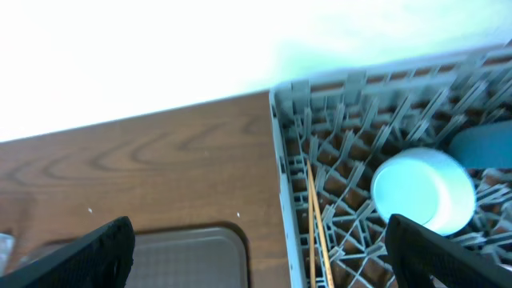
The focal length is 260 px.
fingertip distance (the white cup at (422, 182)):
30.1 centimetres.
the grey rack at (354, 115) left or right of hand:
Right.
the grey rack at (354, 115) along-axis distance ahead of gripper:
39.4 centimetres.
